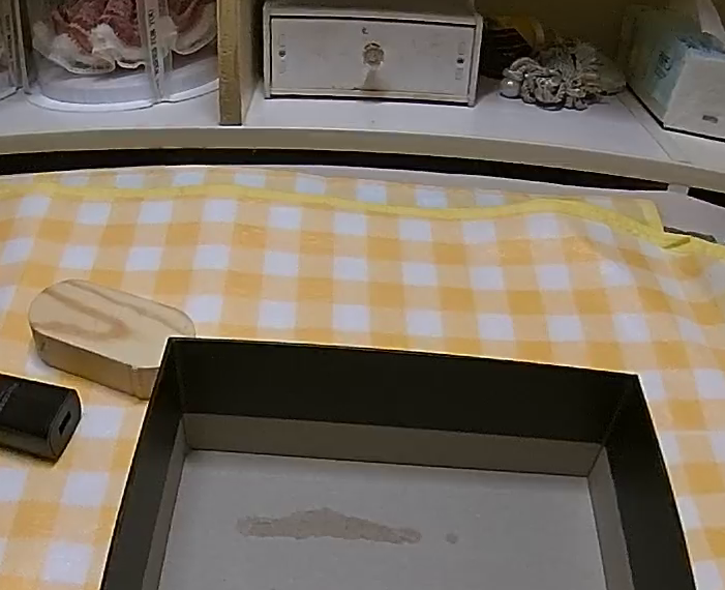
Query: As seen in the photo, which lies farther from the camera: the surface at (511, 228) or the black box near (391, 585)? Reply in plain English.
Result: That would be the surface at (511, 228).
Query: the camera and the surface at (523, 346) less than 60 cm apart?
Result: yes
Query: For this image, is the camera closer to the surface at (80, 10) or not, when compared with the surface at (658, 554)?
Result: no
Query: How far does the camera sit from the surface at (629, 464), in cm? Reply in plain English.
Result: About 30.2 cm from the camera.
Query: Checking: how far is the surface at (511, 228) from the black box near (391, 585), in cm? Reply in plain English.
Result: Around 25.4 cm.
Query: What is the true 3D distance from the surface at (164, 555) to the surface at (238, 584), in cm? Reply in plain English.
Result: That's roughly 3.4 cm.
